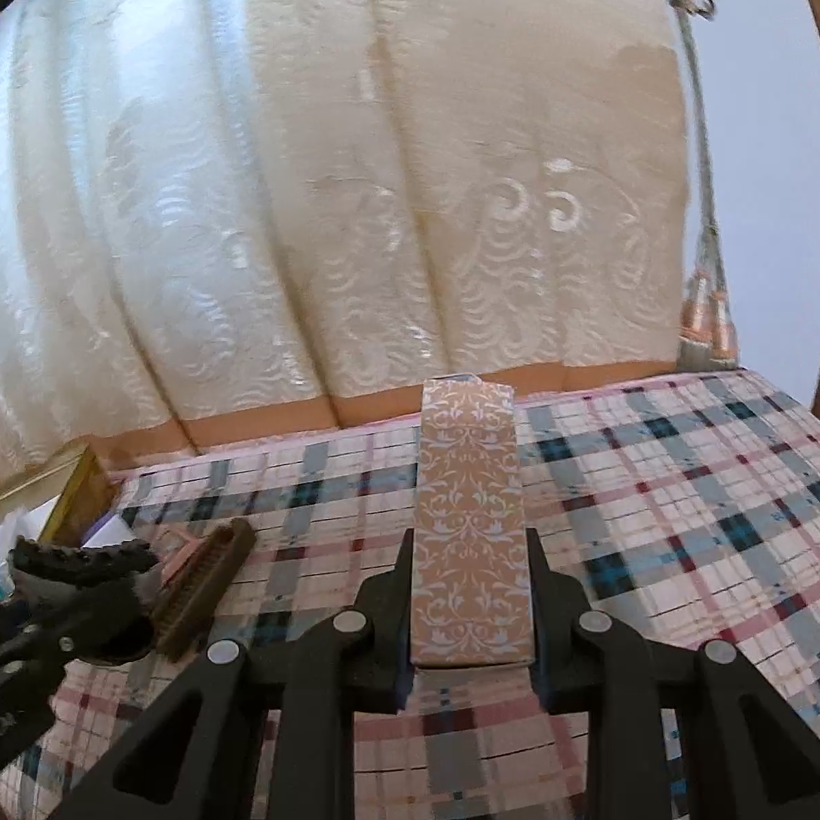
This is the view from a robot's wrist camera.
[request] Where along the depth axis is the cream curtain at (326,202), counting from the camera, in cm?
[reply] About 23.7 cm
[request] How wide does the patterned box at (470,509) measure, in cm?
[reply] About 2.4 cm
[request] Distance, the patterned box at (470,509) to the cream curtain at (326,202), in cm?
[reply] About 24.3 cm
